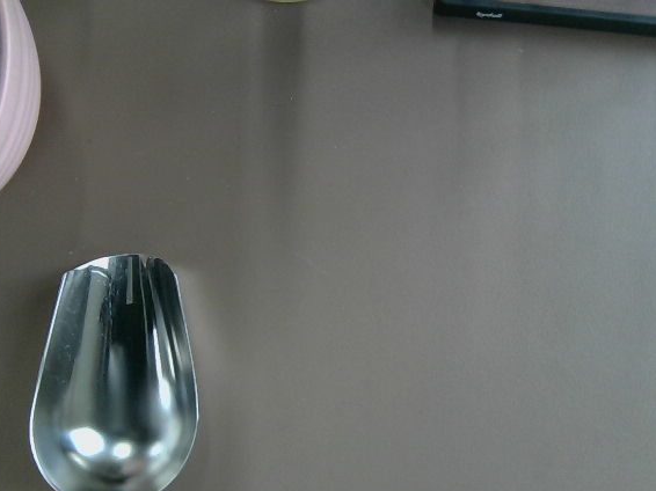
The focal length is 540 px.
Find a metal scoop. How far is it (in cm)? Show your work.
Pixel: (114, 413)
Endpoints: (36, 387), (196, 420)
Size in pixels = sqrt((196 - 36)**2 + (420 - 387)**2) = 163 px
Real size ~ 9.6 cm
Depth = focal length * real size / size in pixels = 540 * 9.6 / 163 = 31.8 cm
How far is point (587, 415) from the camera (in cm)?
35.1
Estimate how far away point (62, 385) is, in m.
0.319
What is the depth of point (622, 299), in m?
0.348
